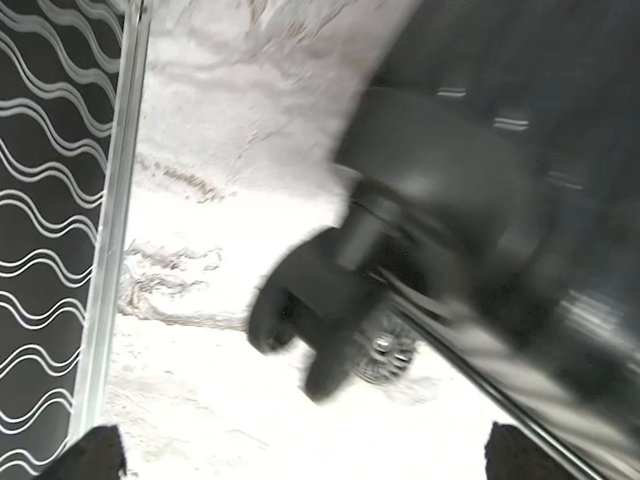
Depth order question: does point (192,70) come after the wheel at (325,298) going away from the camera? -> yes
